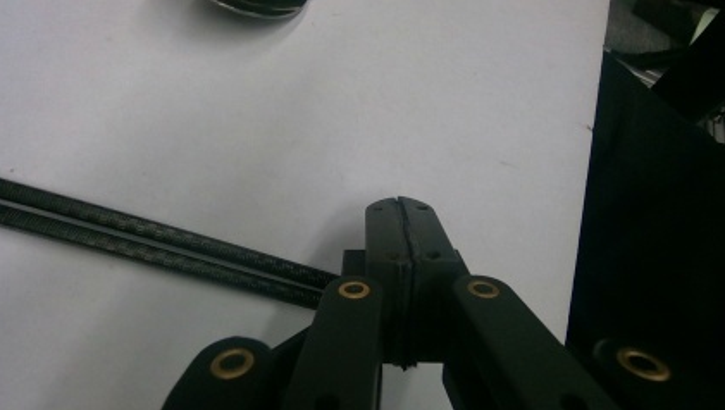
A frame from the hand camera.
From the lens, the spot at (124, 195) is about 106 millimetres away.
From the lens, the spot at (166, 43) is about 127 millimetres away.
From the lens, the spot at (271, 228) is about 111 millimetres away.
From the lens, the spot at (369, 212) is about 102 millimetres away.
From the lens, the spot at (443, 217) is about 122 millimetres away.
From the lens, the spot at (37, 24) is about 121 millimetres away.
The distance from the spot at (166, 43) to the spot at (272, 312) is 98 millimetres.
